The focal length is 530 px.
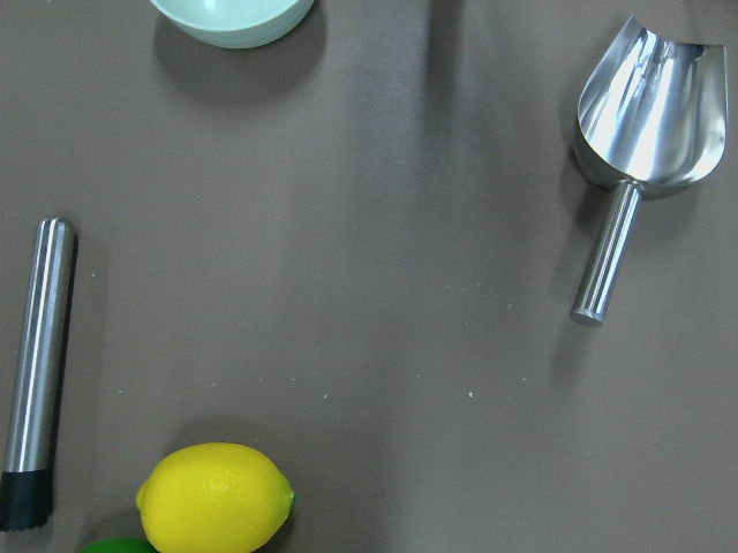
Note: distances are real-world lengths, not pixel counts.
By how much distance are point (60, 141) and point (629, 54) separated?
0.419m

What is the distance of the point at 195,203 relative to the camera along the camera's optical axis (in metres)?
0.389

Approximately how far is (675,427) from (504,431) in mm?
110

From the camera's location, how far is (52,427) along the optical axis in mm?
364

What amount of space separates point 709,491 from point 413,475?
188 mm

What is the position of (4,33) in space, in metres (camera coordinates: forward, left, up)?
(0.424, 0.293, 0.193)

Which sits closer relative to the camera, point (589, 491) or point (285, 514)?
point (285, 514)

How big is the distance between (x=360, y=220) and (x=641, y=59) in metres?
0.227

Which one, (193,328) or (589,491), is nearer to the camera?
(589,491)

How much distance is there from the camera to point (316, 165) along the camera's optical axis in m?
0.390

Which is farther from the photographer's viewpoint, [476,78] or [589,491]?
[476,78]

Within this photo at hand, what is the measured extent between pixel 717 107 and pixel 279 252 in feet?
1.016

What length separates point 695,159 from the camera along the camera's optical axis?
340 mm

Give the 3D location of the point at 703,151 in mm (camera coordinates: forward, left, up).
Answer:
(340, -213, 79)

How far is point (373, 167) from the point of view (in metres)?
0.387

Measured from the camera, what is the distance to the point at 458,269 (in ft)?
1.215

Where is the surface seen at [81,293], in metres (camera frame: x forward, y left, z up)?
(0.381, 0.207, -0.013)

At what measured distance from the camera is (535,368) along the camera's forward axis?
356 mm

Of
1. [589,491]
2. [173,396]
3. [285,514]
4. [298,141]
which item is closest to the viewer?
[285,514]

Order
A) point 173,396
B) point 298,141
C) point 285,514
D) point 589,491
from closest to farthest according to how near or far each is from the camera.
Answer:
point 285,514 < point 589,491 < point 173,396 < point 298,141

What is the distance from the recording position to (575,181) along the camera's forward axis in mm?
378

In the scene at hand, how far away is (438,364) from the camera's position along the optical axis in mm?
359

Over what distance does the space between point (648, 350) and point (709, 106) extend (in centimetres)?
16.7
